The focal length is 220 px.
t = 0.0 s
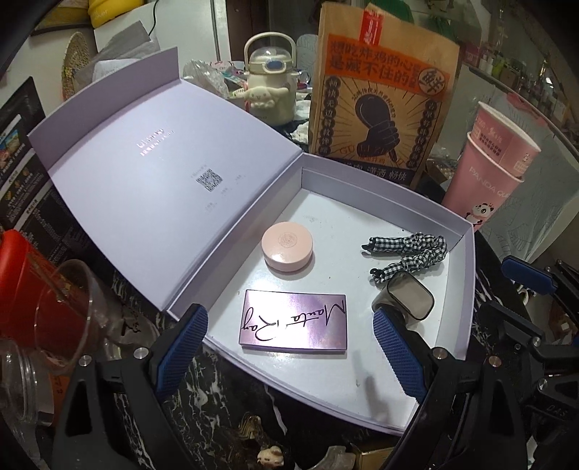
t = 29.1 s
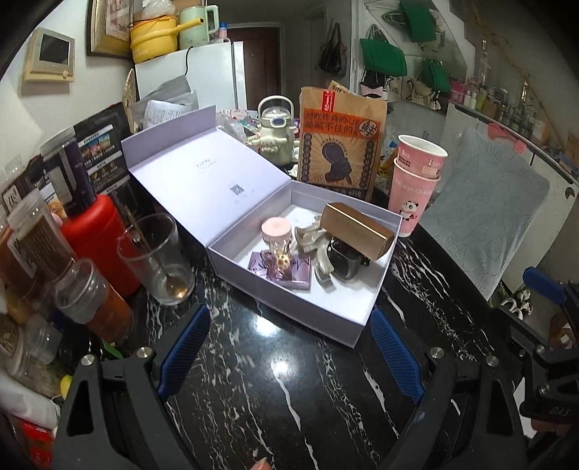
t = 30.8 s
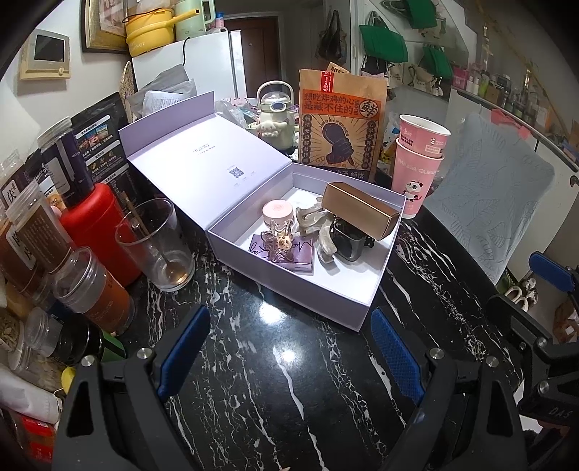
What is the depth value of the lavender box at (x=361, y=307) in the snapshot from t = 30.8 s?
around 20.5 centimeters
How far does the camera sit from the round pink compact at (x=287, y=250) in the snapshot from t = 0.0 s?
around 21.0 centimeters
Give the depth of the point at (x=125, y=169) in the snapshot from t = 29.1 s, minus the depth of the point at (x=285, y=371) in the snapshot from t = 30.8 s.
8.4 centimeters
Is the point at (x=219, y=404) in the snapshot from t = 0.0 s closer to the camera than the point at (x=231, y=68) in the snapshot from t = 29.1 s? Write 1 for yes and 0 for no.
1
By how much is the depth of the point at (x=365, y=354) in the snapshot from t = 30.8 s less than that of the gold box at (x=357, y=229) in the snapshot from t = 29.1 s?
6.3 centimeters
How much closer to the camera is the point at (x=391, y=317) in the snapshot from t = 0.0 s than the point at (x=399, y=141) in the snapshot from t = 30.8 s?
20.4 centimeters
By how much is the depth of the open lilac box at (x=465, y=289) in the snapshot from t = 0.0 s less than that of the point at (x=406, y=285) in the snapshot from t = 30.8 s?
11.8 centimeters
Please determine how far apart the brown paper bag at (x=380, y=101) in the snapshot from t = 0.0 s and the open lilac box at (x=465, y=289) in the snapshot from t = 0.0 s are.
around 20.9 centimeters
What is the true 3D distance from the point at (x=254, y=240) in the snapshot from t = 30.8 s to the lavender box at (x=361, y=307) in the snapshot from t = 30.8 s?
around 18.1 centimeters
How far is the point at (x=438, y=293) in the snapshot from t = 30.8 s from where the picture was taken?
around 26.3 centimeters
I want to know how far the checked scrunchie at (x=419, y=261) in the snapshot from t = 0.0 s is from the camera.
around 20.1 centimeters
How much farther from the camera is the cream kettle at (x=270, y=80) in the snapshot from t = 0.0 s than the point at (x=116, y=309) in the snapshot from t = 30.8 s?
8.5 centimeters
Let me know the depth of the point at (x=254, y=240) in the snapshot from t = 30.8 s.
around 32.0 centimeters
